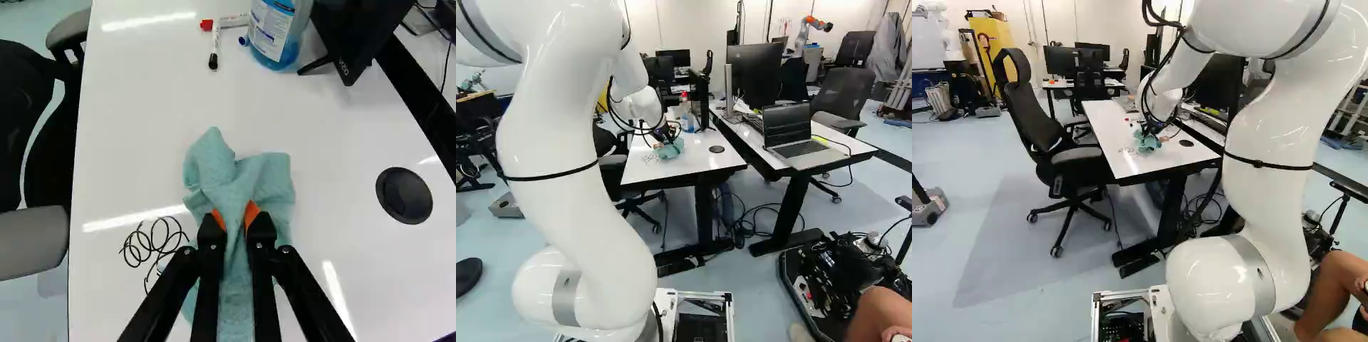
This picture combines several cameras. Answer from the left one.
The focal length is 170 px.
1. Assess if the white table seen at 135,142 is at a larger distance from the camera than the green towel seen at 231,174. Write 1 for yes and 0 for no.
1
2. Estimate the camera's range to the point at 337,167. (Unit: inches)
10.8 inches
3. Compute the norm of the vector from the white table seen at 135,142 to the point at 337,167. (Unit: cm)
33.7 centimeters
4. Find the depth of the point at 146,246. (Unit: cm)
23.7 centimeters
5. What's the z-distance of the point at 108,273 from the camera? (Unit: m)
0.226 meters
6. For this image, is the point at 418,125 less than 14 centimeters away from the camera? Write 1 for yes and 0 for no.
0
